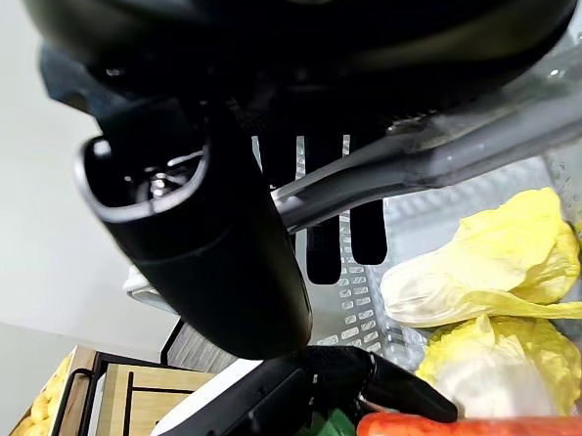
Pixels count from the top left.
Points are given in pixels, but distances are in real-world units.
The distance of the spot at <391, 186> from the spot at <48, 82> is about 7.7 cm.
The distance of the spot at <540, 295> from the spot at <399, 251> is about 15.3 cm.
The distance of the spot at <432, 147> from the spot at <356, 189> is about 2.2 cm.
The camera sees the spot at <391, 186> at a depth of 8.2 cm.
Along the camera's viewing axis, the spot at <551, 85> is 6.5 cm out.
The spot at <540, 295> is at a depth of 20.1 cm.
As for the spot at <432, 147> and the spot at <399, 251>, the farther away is the spot at <399, 251>.
